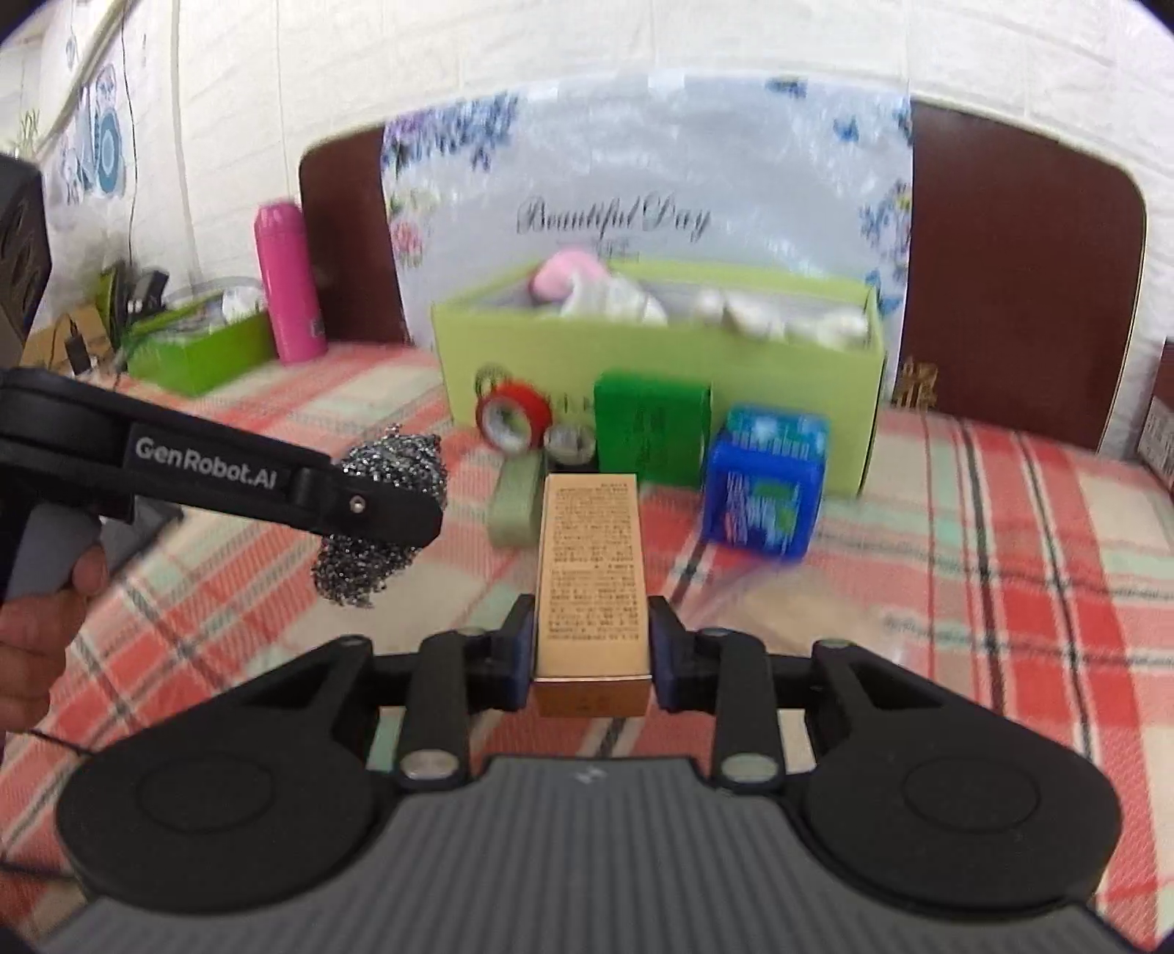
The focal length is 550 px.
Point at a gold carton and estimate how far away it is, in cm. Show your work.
Pixel: (593, 579)
Edge pixels: (536, 595), (646, 595)
Size in the image = 646 − 536 = 110 px
Real size ≈ 2.6 cm
Distance from the camera = focal length × real size ÷ size in the image = 550 × 2.6 ÷ 110 = 13.0 cm
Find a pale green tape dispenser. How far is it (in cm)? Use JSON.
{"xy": [517, 500], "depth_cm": 26.4}
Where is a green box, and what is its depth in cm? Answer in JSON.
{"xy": [650, 430], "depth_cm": 28.6}
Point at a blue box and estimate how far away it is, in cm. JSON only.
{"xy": [767, 483], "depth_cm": 22.9}
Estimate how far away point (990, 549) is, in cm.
23.4
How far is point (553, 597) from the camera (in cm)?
12.8
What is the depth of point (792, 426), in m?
0.248
